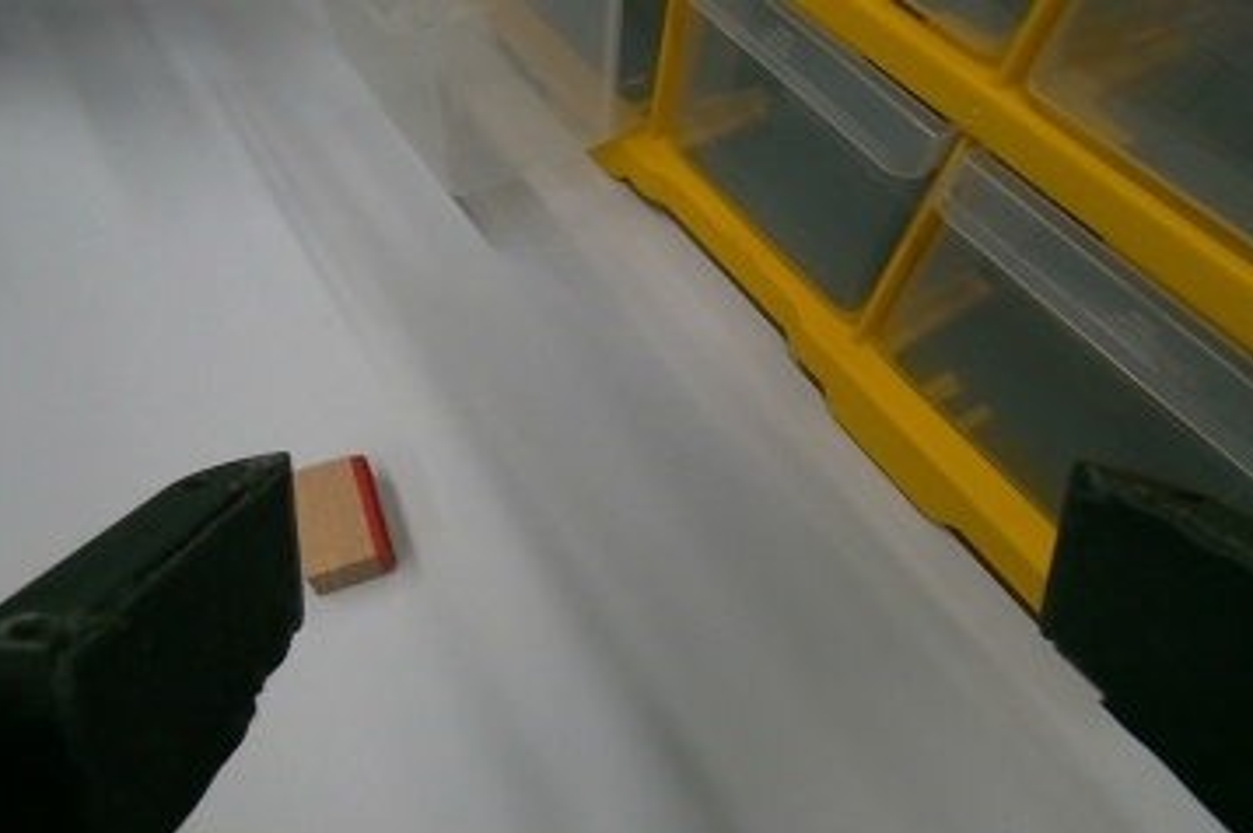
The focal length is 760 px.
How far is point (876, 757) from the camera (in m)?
0.21
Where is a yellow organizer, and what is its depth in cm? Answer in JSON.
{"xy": [1251, 299], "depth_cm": 14.9}
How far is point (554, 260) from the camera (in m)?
0.30
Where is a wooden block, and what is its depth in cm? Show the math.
Position in the image: (341, 516)
Endpoints: (322, 463), (354, 581)
Span in the image = sqrt((354 - 322)**2 + (581 - 463)**2) = 122 px
Actual span ~ 3.8 cm
Distance = focal length * actual span / span in the image = 760 * 3.8 / 122 = 23.7 cm
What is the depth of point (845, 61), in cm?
20.5
